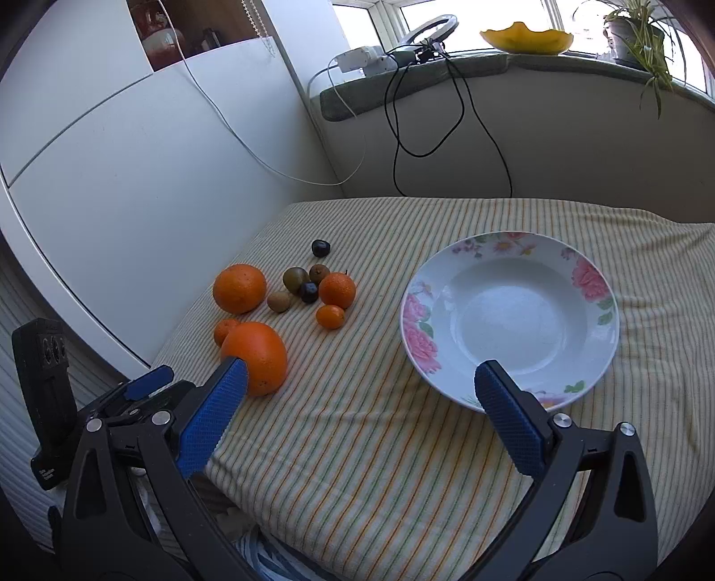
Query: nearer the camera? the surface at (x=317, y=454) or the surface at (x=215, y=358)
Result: The surface at (x=317, y=454)
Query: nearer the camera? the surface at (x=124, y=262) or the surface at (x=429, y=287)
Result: The surface at (x=429, y=287)
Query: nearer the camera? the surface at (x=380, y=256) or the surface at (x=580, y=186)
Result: The surface at (x=380, y=256)
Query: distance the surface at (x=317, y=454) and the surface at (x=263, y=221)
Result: Approx. 0.460 m
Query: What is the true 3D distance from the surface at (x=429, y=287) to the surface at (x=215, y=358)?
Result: Approx. 0.257 m
